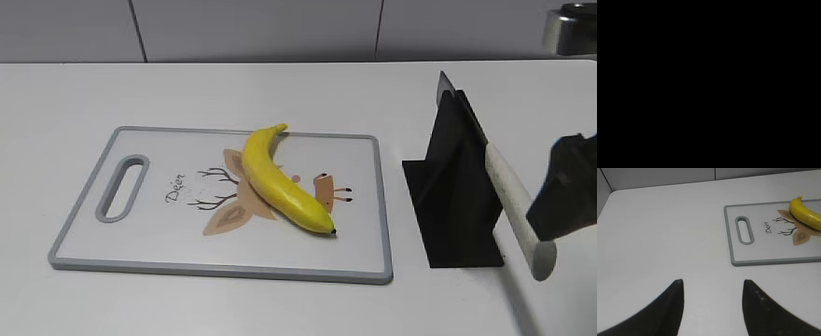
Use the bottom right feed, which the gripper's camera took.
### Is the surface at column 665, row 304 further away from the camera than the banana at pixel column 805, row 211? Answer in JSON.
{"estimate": false}

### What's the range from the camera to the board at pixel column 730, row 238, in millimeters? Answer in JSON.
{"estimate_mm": 450}

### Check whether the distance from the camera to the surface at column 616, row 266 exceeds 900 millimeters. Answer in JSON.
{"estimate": false}

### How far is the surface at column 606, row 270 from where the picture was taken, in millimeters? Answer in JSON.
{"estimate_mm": 416}

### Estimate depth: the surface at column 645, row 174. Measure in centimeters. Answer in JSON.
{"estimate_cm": 62.0}

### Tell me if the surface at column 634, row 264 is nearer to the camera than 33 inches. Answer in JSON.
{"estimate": true}

